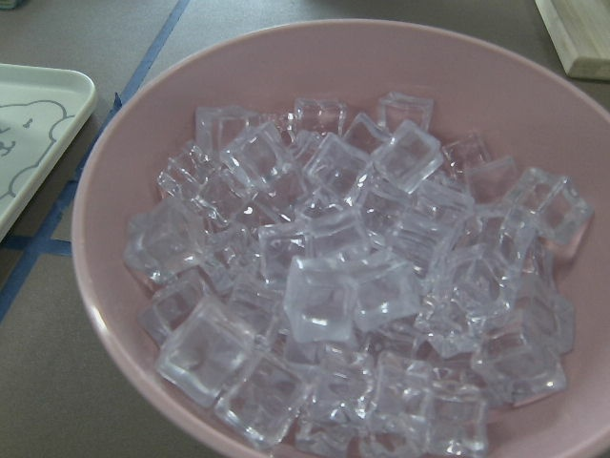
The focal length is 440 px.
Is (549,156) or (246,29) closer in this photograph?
(549,156)

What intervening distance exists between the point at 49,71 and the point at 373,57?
26.0cm

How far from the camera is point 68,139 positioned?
0.292 meters

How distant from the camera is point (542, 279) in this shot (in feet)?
0.596

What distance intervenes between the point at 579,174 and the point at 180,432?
202 mm

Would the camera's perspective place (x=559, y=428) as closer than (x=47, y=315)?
Yes

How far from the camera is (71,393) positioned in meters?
0.201

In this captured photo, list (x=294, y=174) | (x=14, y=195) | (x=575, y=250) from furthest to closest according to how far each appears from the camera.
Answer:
(x=14, y=195) → (x=294, y=174) → (x=575, y=250)

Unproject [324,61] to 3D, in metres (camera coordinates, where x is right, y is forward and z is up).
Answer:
(0.010, 0.223, 0.086)

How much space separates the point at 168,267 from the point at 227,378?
0.051m

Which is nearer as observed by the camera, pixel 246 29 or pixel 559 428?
pixel 559 428

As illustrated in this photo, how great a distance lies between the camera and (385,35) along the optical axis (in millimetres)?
212

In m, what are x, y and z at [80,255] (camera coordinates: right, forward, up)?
(-0.069, 0.136, -0.007)

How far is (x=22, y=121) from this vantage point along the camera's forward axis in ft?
1.025

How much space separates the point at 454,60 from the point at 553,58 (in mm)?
233

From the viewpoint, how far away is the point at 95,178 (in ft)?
0.523

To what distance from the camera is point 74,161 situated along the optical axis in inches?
11.43

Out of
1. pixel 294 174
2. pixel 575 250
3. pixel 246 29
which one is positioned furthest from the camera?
pixel 246 29

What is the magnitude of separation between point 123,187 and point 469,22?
0.368m

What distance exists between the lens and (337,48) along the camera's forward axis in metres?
0.219

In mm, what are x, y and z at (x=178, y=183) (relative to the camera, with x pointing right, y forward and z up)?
(-58, 201, 22)

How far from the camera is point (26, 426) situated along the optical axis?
0.192 metres

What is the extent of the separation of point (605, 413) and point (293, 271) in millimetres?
106
